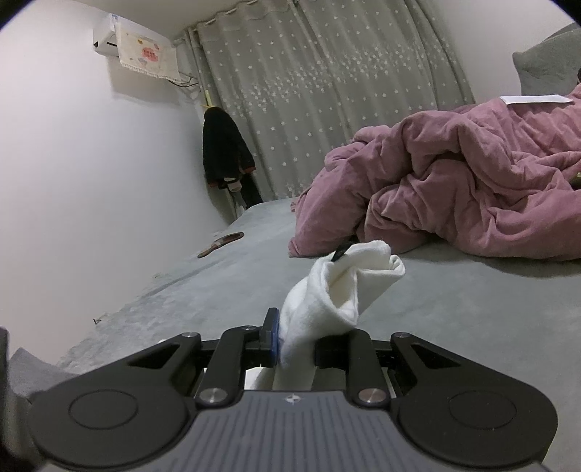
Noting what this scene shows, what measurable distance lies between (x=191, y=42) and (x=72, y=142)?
1.94m

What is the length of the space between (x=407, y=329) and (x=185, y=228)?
2024 millimetres

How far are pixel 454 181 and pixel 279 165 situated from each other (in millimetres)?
2314

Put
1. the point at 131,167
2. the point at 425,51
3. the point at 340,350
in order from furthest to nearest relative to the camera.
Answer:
the point at 425,51, the point at 131,167, the point at 340,350

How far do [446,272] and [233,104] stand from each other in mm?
2636

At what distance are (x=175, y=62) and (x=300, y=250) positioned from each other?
239.8cm

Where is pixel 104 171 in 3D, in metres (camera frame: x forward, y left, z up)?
(1.300, 1.140, 0.489)

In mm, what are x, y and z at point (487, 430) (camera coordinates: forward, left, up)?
(35, -40, -37)

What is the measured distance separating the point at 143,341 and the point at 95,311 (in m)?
1.02

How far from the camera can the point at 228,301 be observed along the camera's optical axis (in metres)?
0.48

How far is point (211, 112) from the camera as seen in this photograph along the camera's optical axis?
7.478 feet

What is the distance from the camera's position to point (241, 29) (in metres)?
2.03

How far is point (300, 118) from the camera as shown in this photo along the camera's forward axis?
231.1cm

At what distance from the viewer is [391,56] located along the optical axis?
1935 mm

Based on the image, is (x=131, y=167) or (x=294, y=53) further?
(x=294, y=53)

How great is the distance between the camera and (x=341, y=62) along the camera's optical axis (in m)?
2.04

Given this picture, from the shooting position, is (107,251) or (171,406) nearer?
(171,406)

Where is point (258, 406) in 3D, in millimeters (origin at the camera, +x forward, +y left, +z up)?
(53, 8, -34)

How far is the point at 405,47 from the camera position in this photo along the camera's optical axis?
1.86m

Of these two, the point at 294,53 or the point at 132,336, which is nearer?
the point at 132,336

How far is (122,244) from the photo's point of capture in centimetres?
138.6

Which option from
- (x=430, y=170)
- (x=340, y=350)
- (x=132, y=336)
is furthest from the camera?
(x=132, y=336)

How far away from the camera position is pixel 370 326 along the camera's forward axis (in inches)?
11.19
